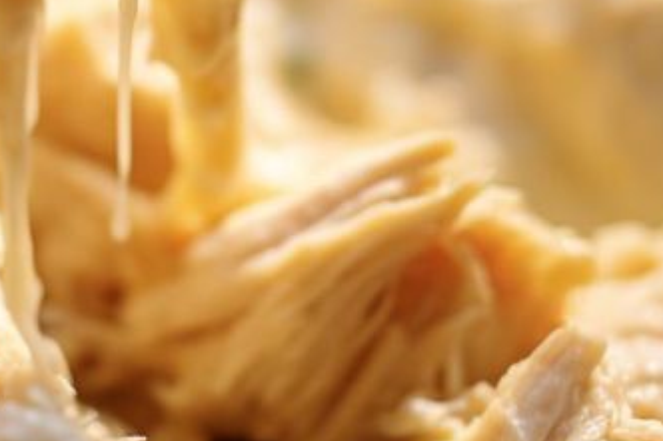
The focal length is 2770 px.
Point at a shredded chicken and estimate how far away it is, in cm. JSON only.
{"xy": [334, 306], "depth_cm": 28.4}
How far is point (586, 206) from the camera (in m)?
0.339
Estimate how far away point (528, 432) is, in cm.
26.2
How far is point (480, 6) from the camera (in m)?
0.348
